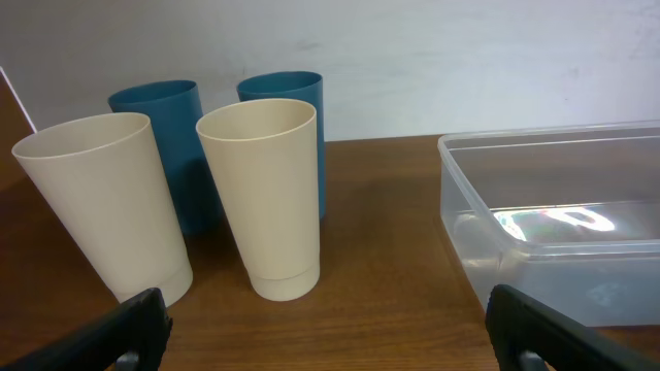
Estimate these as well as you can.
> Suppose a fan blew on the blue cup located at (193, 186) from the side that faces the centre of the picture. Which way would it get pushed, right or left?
left
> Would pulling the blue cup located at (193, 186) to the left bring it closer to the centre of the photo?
no
